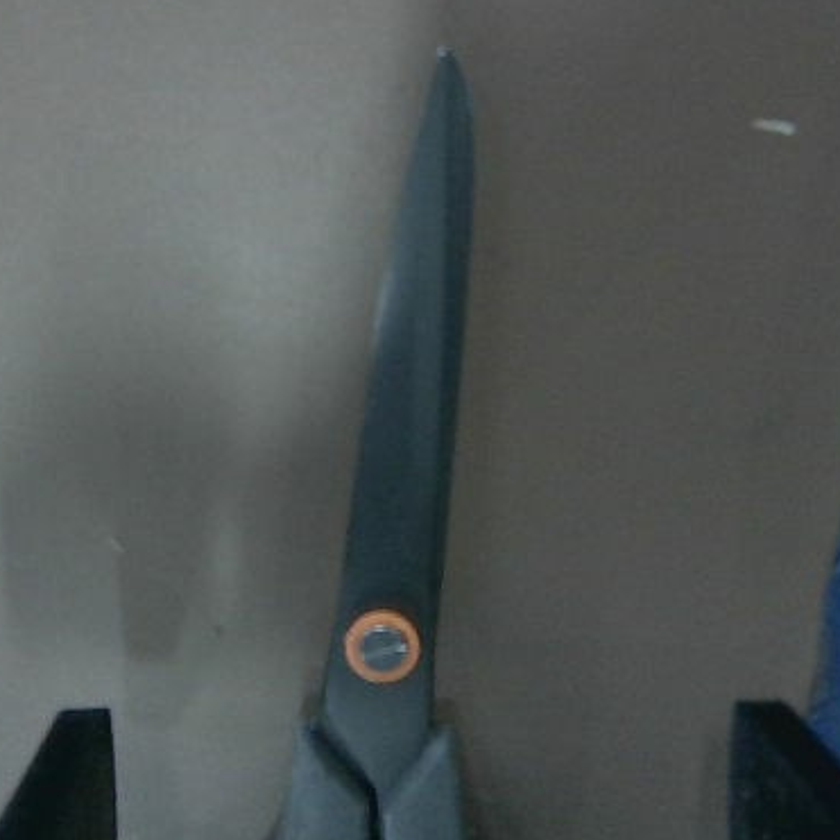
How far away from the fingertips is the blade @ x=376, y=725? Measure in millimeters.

Something like 7 millimeters.

